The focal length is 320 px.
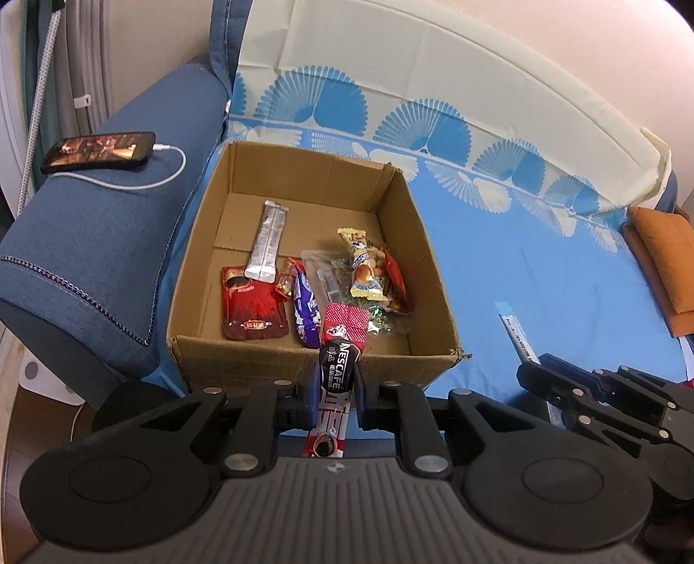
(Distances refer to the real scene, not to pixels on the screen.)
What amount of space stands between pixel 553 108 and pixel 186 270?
97.6 centimetres

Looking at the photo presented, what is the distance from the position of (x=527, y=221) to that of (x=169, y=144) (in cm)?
82.7

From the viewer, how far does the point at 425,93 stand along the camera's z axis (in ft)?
2.139

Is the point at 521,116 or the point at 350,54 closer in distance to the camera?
the point at 350,54

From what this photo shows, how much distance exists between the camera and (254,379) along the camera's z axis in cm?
28.8

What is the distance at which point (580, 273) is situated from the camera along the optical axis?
674 mm

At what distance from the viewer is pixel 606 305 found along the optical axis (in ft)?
2.054

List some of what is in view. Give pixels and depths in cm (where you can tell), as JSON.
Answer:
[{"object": "red pouch", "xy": [252, 308], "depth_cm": 37.3}, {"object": "purple bar", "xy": [304, 313], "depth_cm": 37.6}, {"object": "silver stick", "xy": [267, 243], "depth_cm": 43.5}, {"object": "phone", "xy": [100, 150], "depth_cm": 29.2}, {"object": "open cardboard box", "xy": [434, 269], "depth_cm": 36.7}, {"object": "orange cushion", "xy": [664, 269]}]

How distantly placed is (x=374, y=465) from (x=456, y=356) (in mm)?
259

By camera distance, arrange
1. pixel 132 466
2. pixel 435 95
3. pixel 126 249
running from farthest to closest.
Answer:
pixel 435 95, pixel 126 249, pixel 132 466

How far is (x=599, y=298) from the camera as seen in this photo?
0.636 meters

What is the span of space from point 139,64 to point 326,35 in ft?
1.986

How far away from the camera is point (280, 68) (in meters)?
0.582

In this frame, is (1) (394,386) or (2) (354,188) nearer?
(1) (394,386)

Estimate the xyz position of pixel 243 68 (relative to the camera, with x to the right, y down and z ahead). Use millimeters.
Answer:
(-206, -482, 560)

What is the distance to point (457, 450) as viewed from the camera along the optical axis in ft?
0.261

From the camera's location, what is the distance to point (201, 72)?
54.7cm

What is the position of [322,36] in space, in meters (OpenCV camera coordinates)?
(-0.036, -0.554, 0.545)
